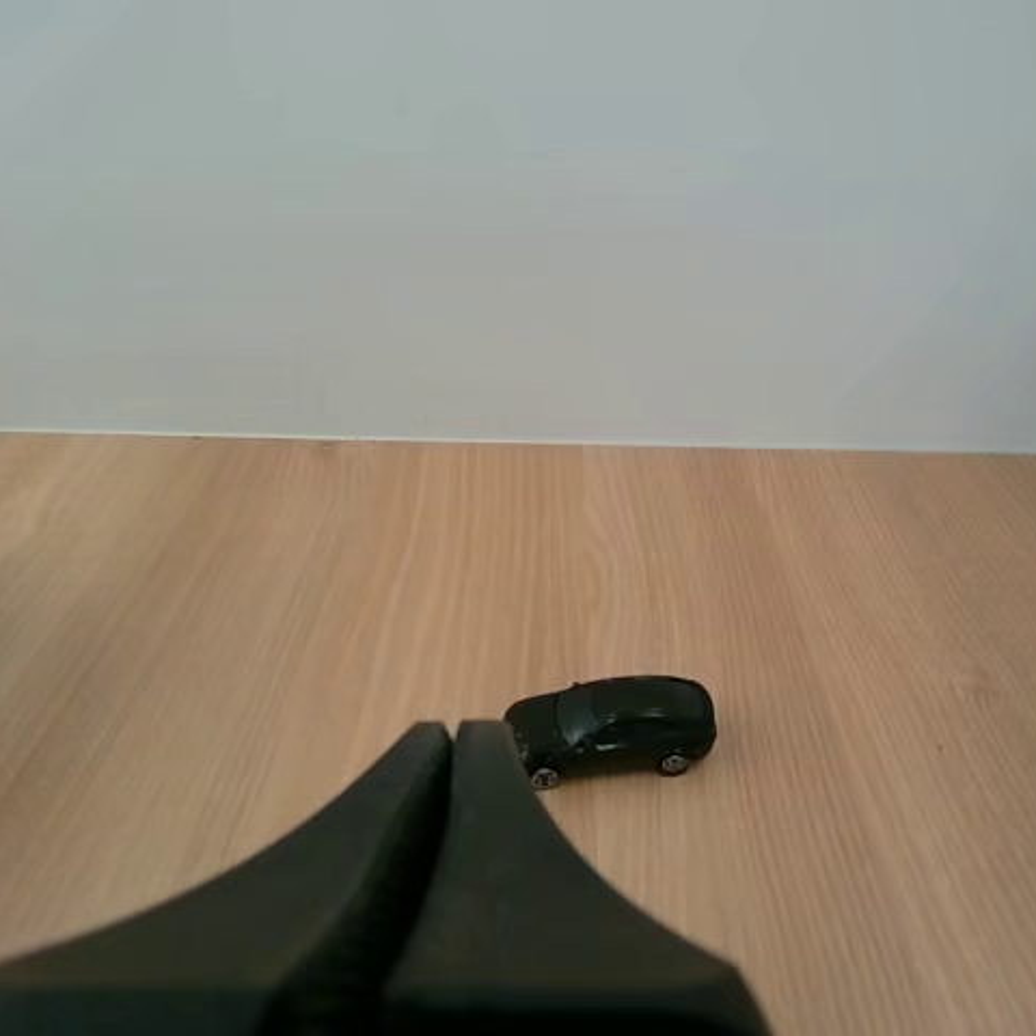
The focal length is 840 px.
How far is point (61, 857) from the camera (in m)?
0.238
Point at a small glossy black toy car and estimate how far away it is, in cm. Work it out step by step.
Location: (626, 721)
Opposite edges: (606, 681), (615, 766)
Apparent size = sqrt((615 - 606)**2 + (766 - 681)**2) = 85 px
Real size ~ 2.7 cm
Depth = focal length * real size / apparent size = 840 * 2.7 / 85 = 26.7 cm
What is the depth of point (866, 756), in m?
0.272
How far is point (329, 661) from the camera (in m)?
0.304
